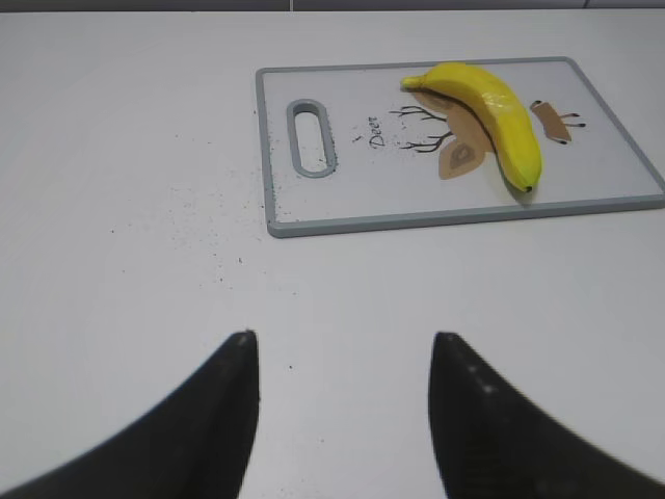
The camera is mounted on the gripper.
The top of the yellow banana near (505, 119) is 4 centimetres above the work surface.
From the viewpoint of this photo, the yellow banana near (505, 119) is 46 centimetres away.
